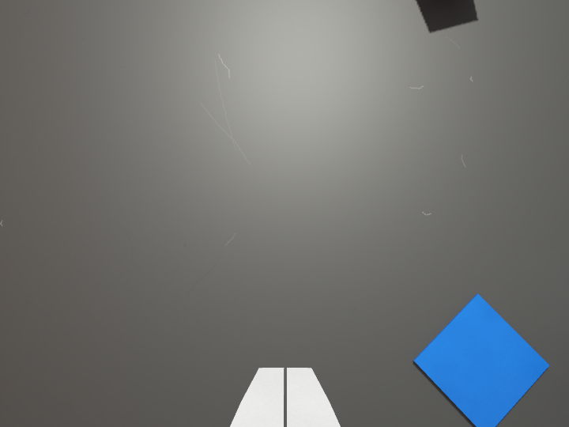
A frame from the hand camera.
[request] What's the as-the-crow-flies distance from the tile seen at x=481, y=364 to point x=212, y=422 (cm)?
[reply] 16.1
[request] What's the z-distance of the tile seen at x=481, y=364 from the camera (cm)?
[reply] 27.9
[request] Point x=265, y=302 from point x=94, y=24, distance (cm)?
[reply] 22.2
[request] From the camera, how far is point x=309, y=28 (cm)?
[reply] 32.8
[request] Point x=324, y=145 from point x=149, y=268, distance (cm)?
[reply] 13.5
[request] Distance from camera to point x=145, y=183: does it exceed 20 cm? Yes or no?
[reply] Yes.
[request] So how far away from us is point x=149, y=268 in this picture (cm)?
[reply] 28.8
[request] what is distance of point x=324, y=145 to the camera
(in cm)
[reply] 30.9
